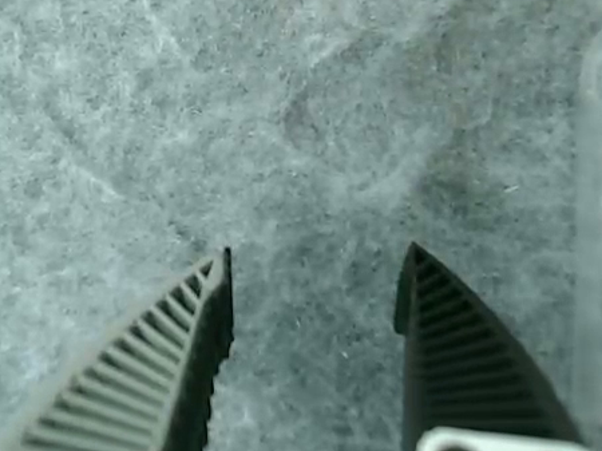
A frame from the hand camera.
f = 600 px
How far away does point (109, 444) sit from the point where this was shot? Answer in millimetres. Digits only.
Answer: 85
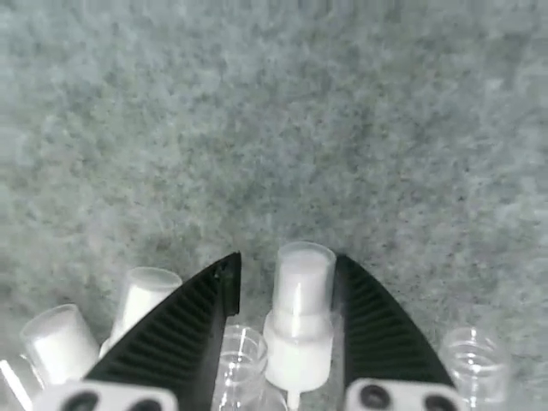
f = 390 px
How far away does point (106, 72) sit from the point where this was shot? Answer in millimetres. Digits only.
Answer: 112
